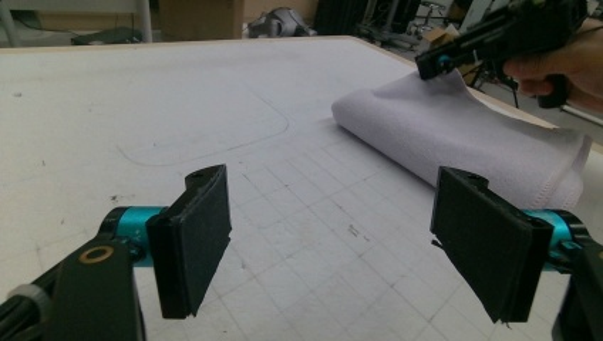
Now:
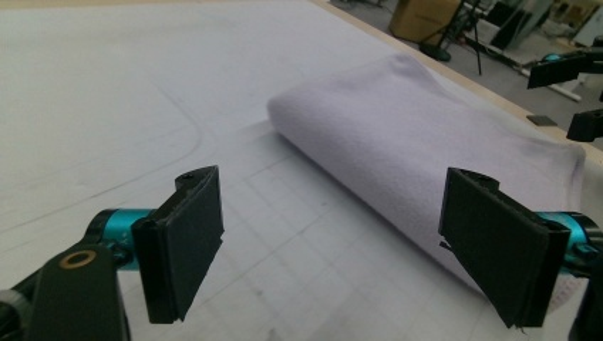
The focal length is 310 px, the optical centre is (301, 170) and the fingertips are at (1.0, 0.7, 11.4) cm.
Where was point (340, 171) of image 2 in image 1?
[387, 146]
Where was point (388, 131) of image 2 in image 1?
[422, 121]
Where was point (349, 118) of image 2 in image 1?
[392, 111]
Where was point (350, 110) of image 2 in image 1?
[393, 106]
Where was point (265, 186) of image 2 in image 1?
[336, 153]
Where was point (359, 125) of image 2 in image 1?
[400, 116]
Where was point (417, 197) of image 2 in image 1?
[443, 160]
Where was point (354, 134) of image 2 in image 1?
[396, 121]
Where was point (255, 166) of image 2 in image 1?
[327, 141]
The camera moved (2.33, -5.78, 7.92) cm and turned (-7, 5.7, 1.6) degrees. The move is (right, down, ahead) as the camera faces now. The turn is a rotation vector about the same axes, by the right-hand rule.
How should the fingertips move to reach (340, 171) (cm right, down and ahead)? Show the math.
Same point in image 1: (387, 146)
Lens distortion: small
Corrected for the turn = (387, 146) rotated by (7, -5.7, -1.6) degrees = (355, 106)
Disparity in y = 106 - 171 = -65 px
Pixels from centre = 106 - 170 = -64 px
Depth = (focal length * move down - pixels from centre * move ahead) / disparity = (310 * (-5.78) - (-64) * 7.92) / (-65) = (-1791.8 - (-506.88)) / (-65) = -1284.92 / (-65) = 19.8 cm
Right of the camera = (x - centre x) * depth / focal length = (340 - 301) * 19.8 / 310 = 2.5 cm
Down from the camera = (y - centre y) * depth / focal length = (171 - 170) * 19.8 / 310 = 0.1 cm
Offset = (right, down, depth) - fingertips = (2.5, 0.1, 19.8) - (1.0, 0.7, 11.4) = (1.5, -0.6, 8.4) cm
Would closing now pinch that exact spot? no
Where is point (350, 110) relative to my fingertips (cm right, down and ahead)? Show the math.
Same point in image 1: (393, 106)
Lens distortion: small
Corrected for the turn = (393, 106) rotated by (7, -5.7, -1.6) degrees = (360, 65)
Disparity in y = 65 - 110 = -45 px
Pixels from centre = 65 - 170 = -105 px
Depth = (focal length * move down - pixels from centre * move ahead) / disparity = (310 * (-5.78) - (-105) * 7.92) / (-45) = (-1791.8 - (-831.6)) / (-45) = -960.2 / (-45) = 21.3 cm
Right of the camera = (x - centre x) * depth / focal length = (350 - 301) * 21.3 / 310 = 3.4 cm
Down from the camera = (y - centre y) * depth / focal length = (110 - 170) * 21.3 / 310 = -4.1 cm
Offset = (right, down, depth) - fingertips = (3.4, -4.1, 21.3) - (1.0, 0.7, 11.4) = (2.4, -4.8, 9.9) cm
Would closing now pinch that exact spot? no
